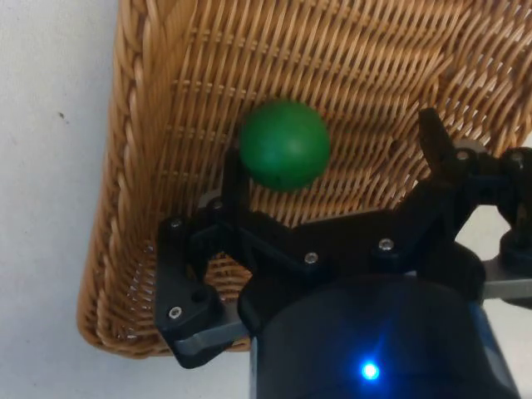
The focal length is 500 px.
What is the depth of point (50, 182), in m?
0.272
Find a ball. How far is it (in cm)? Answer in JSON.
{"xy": [284, 146], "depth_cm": 22.5}
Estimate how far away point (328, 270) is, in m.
0.135
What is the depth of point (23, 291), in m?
0.319
